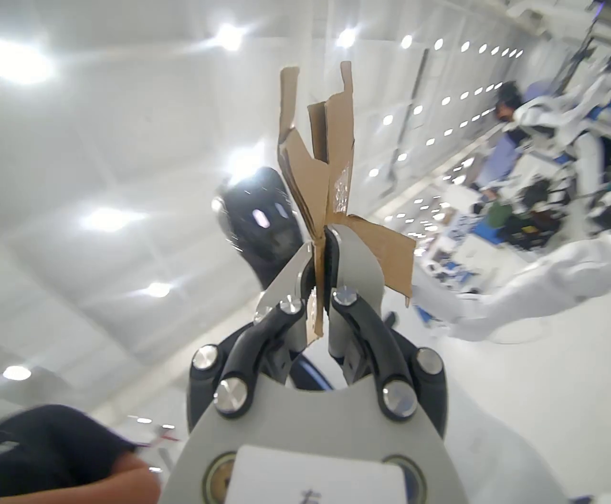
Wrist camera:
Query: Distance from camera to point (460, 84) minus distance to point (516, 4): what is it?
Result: About 5.0 feet.
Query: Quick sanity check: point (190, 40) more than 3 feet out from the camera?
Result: Yes.
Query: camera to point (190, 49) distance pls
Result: About 7.1 feet.
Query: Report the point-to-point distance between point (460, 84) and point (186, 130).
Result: About 20.9 feet.
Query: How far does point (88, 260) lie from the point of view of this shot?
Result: About 7.8 feet.
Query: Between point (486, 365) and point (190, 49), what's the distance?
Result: About 16.2 feet.
